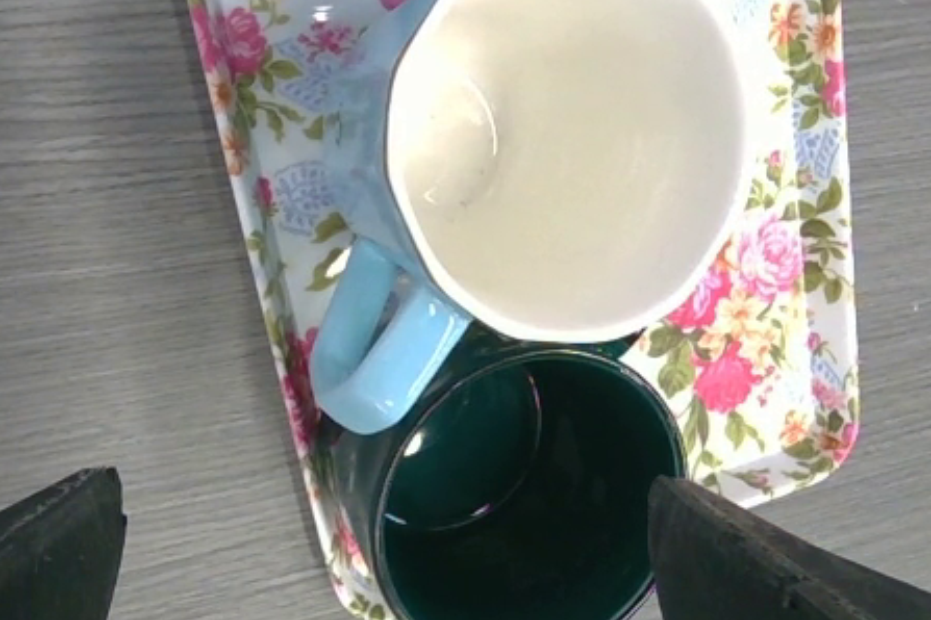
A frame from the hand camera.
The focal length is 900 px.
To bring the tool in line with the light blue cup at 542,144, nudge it right.
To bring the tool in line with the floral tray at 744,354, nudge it right.
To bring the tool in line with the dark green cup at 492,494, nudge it right.
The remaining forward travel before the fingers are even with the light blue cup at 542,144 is 13.3 cm.
